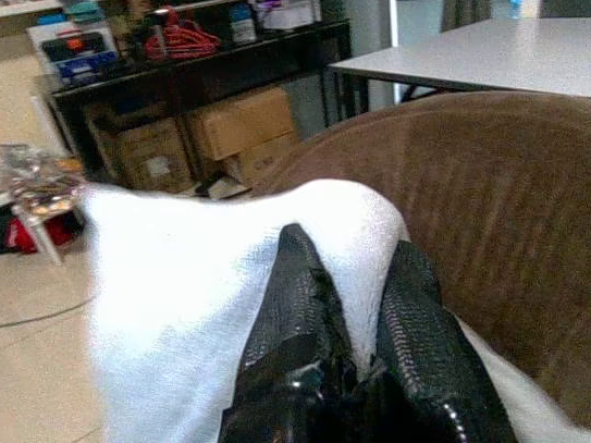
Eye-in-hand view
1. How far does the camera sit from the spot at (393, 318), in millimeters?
64 millimeters
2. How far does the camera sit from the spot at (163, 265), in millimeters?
120 millimeters
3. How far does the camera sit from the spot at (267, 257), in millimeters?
97 millimeters
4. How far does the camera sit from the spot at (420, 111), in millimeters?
750 millimeters
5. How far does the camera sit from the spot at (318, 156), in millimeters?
801 millimeters
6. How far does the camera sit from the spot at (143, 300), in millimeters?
115 millimeters
